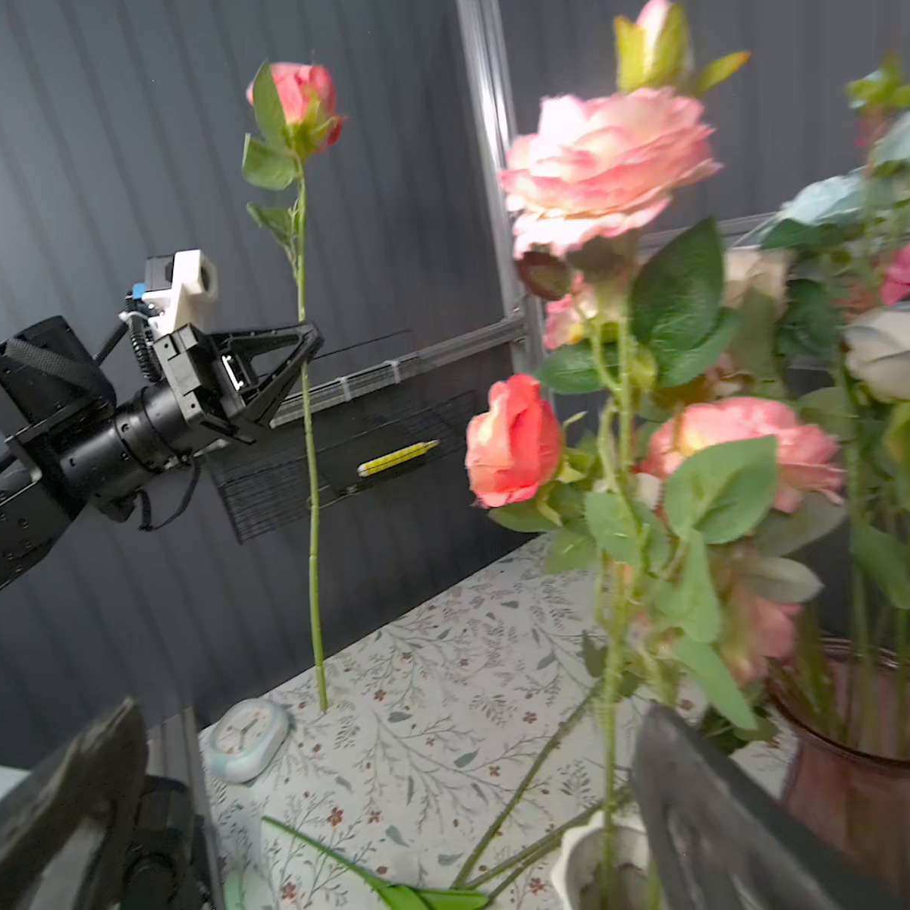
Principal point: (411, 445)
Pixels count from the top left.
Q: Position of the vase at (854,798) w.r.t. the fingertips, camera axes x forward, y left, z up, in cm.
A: [22.0, -28.7, -15.4]
